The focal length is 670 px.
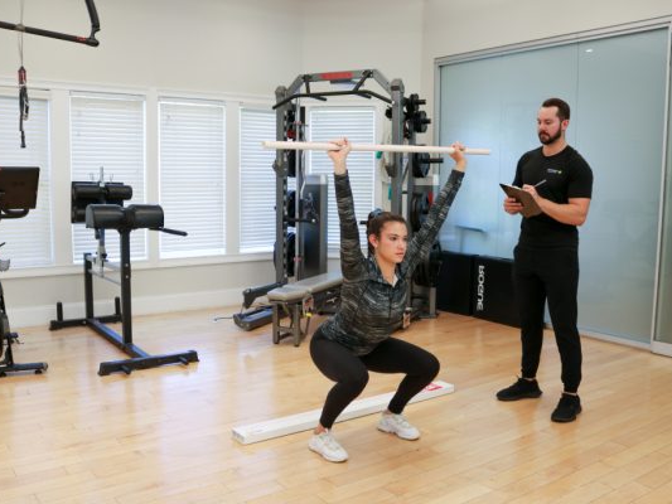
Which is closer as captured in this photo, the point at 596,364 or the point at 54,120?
the point at 596,364

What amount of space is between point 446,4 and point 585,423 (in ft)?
14.3

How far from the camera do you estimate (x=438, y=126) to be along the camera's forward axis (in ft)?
21.9

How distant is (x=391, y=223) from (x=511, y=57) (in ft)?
12.4

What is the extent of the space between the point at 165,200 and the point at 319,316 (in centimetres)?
179

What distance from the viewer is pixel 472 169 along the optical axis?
6.43 metres

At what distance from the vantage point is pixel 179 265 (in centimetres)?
628

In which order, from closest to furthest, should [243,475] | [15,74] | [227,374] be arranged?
1. [243,475]
2. [227,374]
3. [15,74]

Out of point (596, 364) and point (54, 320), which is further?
point (54, 320)

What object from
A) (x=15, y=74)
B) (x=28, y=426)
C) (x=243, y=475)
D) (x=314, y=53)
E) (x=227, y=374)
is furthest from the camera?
(x=314, y=53)

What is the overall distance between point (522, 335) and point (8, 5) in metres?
4.61

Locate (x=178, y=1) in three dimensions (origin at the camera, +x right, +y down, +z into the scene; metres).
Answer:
(-1.43, -2.28, 6.07)

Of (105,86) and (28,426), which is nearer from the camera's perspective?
(28,426)

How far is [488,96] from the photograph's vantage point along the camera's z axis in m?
6.19

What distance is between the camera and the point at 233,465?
2.92 m

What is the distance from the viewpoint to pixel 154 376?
4.25 meters

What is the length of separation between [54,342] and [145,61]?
102 inches

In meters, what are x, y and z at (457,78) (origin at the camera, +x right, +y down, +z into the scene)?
(1.16, -1.66, 6.47)

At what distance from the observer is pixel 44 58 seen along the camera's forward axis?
215 inches

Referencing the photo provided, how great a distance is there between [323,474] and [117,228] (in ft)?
7.98

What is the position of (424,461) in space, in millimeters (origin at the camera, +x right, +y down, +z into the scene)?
(394, 937, 3004)

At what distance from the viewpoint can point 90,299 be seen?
5.61m

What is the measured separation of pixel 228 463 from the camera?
2.95 metres
